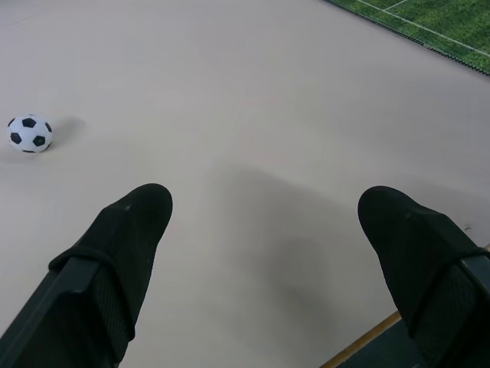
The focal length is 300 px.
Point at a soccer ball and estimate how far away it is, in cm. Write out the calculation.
Position in the image: (29, 133)
Edge pixels: (29, 114), (29, 152)
Span in the image = 152 - 114 = 38 px
Real span ≈ 2.4 cm
Depth = focal length · real span / span in the image = 300 · 2.4 / 38 = 18.9 cm
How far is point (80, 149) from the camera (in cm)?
18.4
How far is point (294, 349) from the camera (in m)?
0.102
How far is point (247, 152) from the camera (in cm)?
16.3
